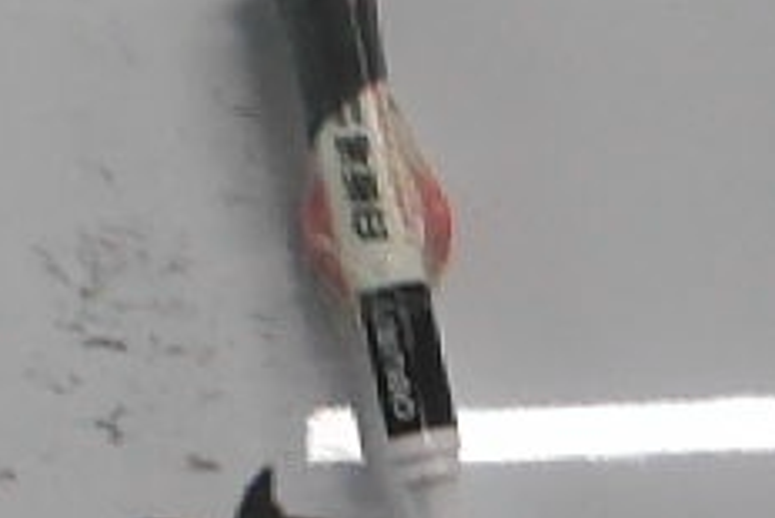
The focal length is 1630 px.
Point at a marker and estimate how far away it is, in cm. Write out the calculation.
Pixel: (379, 225)
Edges: (315, 263), (453, 222)
Size in pixels = √((453 - 315)² + (263 - 222)²) = 144 px
Physical size ≈ 2.9 cm
Depth = focal length · physical size / size in pixels = 1630 · 2.9 / 144 = 32.8 cm
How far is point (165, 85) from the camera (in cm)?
34.1
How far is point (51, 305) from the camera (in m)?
0.33
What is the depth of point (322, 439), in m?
0.33
